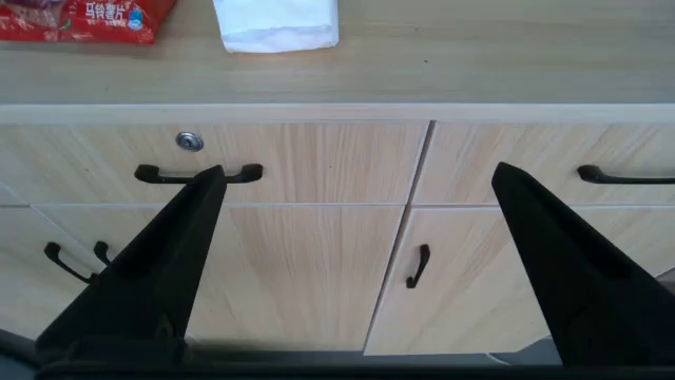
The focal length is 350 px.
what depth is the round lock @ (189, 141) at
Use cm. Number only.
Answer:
33.2
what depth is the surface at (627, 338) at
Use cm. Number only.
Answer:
6.5
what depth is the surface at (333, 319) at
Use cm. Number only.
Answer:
89.3
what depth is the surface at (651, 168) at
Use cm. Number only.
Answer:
39.9
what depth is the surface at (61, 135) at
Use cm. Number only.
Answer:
32.0
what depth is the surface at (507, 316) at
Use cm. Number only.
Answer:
85.2
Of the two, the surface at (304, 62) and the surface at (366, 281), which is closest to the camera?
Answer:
surface at (304, 62)
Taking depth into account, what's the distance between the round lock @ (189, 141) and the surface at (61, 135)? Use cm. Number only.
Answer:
11.5
